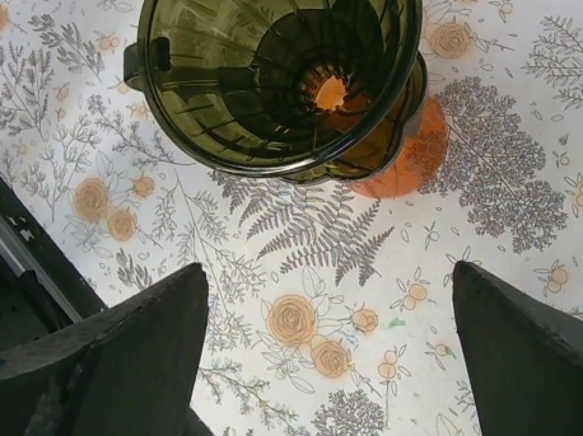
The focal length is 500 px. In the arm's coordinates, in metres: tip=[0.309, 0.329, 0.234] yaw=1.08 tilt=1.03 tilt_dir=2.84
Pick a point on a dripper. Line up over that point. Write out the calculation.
Dripper: at (264, 29)
Where the gripper would land: (422, 277)
Gap right in the image ≈ -0.045 m
Gap up in the image ≈ 0.109 m
Image right, in the arm's axes = (cos(yaw), sin(yaw)) = (cos(1.08), sin(1.08)) = (0.471, 0.882)
Image up, in the arm's axes = (-sin(yaw), cos(yaw)) = (-0.882, 0.471)
Move = gap right · image right + gap up · image up = -0.045 · (0.471, 0.882) + 0.109 · (-0.882, 0.471) = (-0.117, 0.012) m
Target = tip + move = (0.309, 0.329) + (-0.117, 0.012) = (0.192, 0.341) m
Length of the move = √((-0.117)² + 0.012²) = 0.118 m
Lined up before moving (within 0.02 m)? 0.118 ≥ 0.02, so no
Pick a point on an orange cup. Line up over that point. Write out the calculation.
Orange cup: at (419, 150)
Where the gripper would land: (422, 277)
Gap right in the image ≈ 0.002 m
Gap up in the image ≈ 0.090 m
Image right, in the arm's axes = (cos(yaw), sin(yaw)) = (cos(1.08), sin(1.08)) = (0.471, 0.882)
Image up, in the arm's axes = (-sin(yaw), cos(yaw)) = (-0.882, 0.471)
Move = gap right · image right + gap up · image up = 0.002 · (0.471, 0.882) + 0.090 · (-0.882, 0.471) = (-0.078, 0.044) m
Target = tip + move = (0.309, 0.329) + (-0.078, 0.044) = (0.231, 0.373) m
Length of the move = √((-0.078)² + 0.044²) = 0.090 m
Lined up before moving (within 0.02 m)? 0.090 ≥ 0.02, so no
